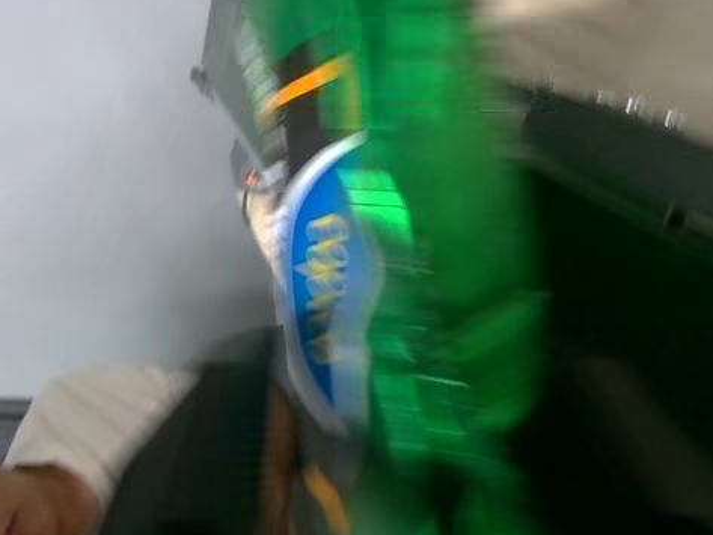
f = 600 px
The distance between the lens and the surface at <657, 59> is 20 centimeters.
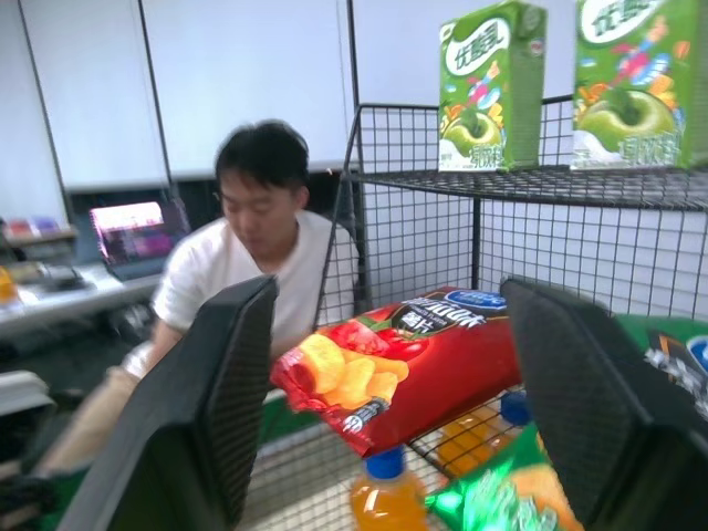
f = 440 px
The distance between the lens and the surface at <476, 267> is 41 centimeters.
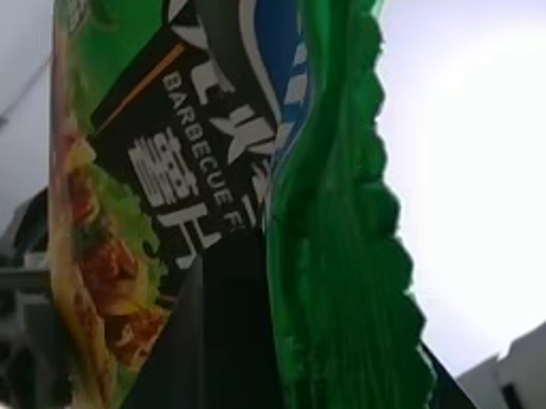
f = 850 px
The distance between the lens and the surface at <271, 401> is 7 centimeters.
